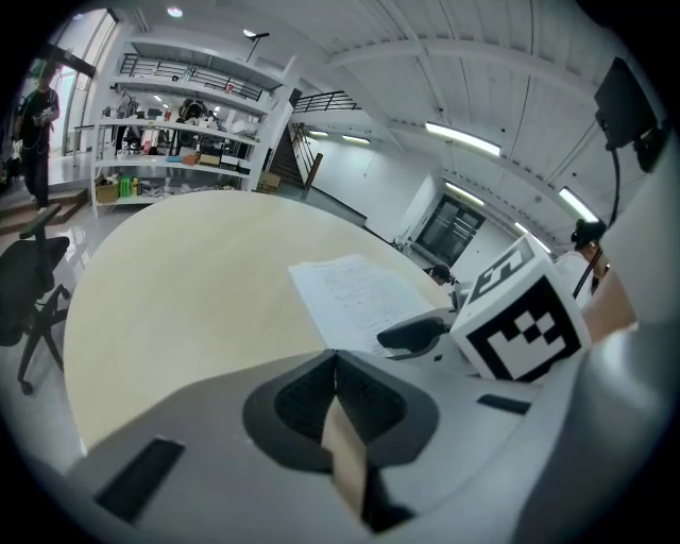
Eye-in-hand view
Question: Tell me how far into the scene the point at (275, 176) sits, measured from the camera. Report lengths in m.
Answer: 2.67 m.

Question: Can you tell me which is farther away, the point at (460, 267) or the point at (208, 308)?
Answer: The point at (460, 267).

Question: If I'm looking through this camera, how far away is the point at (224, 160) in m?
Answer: 1.45 m.

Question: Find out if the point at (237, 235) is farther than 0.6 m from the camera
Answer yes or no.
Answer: No.

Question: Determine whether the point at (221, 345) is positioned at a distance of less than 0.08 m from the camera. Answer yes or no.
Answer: No.

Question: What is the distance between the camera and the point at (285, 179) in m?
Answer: 4.64 m.

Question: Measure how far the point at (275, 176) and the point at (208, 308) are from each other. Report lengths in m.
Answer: 3.28 m.

